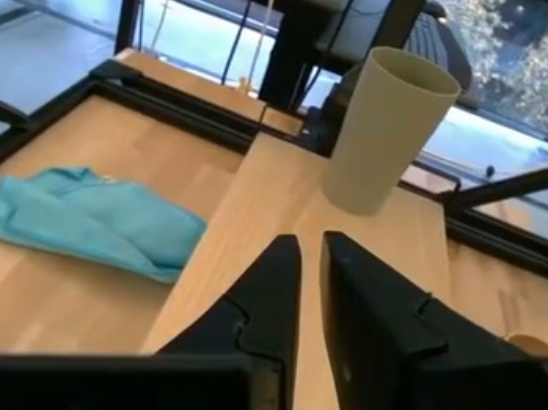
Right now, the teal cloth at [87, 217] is 0.430 m from the gripper tips.
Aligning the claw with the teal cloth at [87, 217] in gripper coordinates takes 0.183 m to the left and 0.156 m down.
